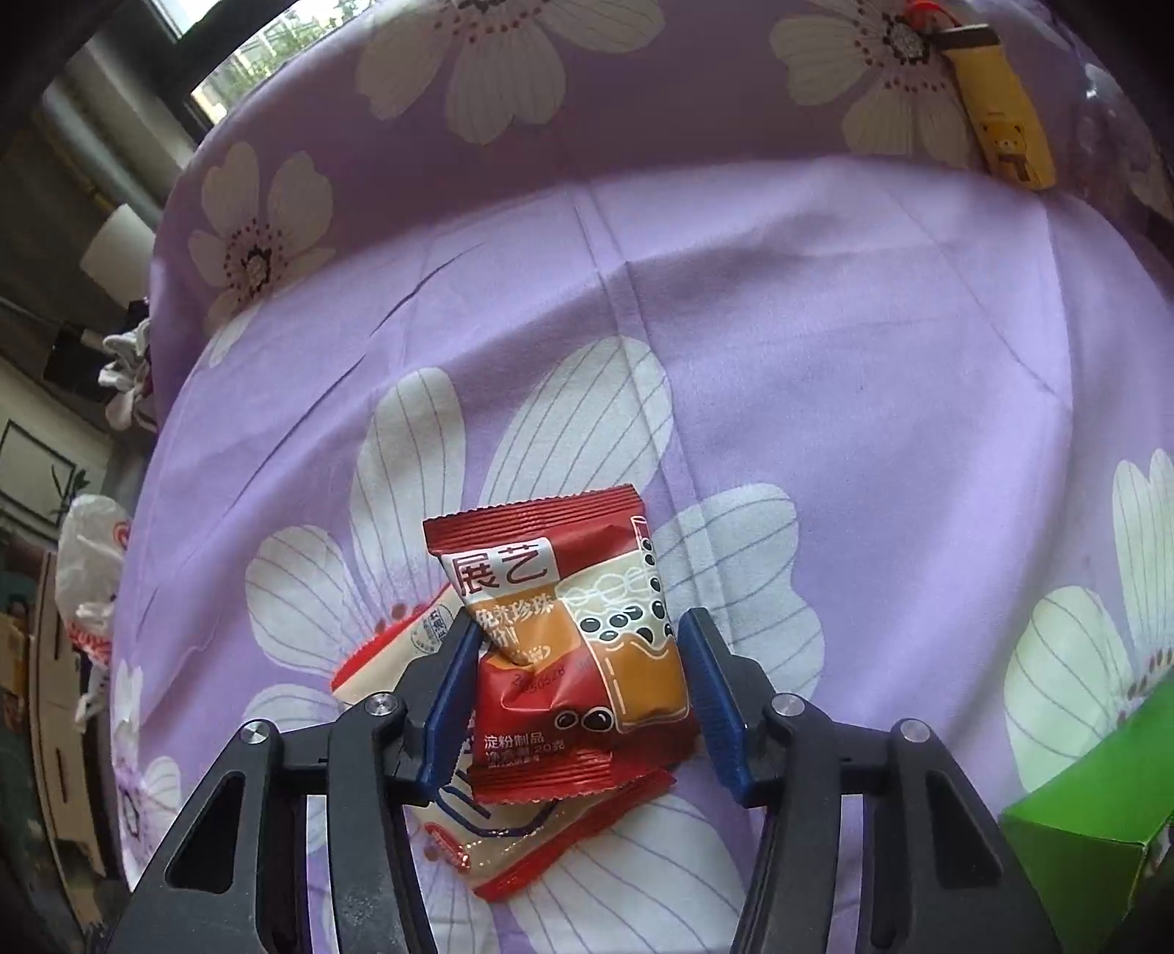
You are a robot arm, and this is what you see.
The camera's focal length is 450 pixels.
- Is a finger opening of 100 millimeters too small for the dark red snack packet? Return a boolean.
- false
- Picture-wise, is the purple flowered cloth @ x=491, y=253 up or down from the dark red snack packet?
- up
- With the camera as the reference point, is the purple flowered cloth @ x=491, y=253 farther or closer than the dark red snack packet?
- farther
